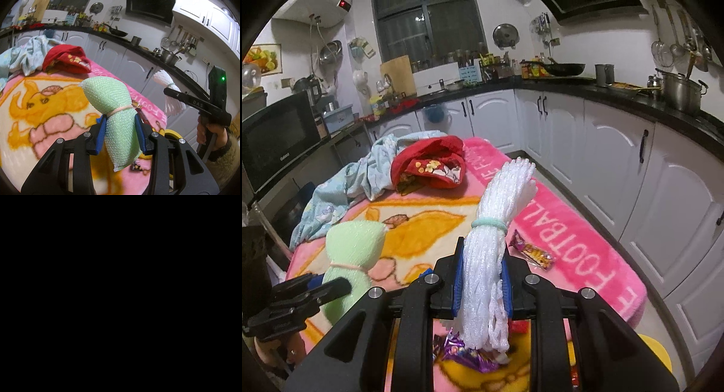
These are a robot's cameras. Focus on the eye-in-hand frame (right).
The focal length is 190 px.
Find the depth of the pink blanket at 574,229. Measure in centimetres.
The camera is 29.9 cm from the pink blanket at 574,229.

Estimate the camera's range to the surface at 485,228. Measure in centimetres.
The surface at 485,228 sits about 11.1 cm away.

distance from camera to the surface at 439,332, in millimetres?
It's 197 mm away.

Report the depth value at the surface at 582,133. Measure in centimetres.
I'd estimate 79.6 cm.

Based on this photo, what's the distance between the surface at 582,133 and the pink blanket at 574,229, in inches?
They're about 28.1 in apart.

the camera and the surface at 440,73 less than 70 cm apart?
no

